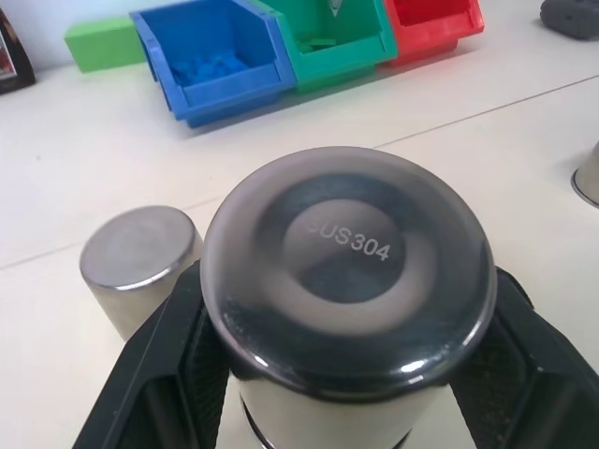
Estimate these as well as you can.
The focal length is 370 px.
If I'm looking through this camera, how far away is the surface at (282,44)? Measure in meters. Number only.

0.363

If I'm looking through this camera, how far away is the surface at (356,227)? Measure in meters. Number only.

0.068

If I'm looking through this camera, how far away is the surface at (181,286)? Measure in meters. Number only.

0.072

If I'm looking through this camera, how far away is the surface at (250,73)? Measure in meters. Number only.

0.356

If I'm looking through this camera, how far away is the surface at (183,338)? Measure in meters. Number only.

0.061

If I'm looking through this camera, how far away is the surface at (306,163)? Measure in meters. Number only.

0.076

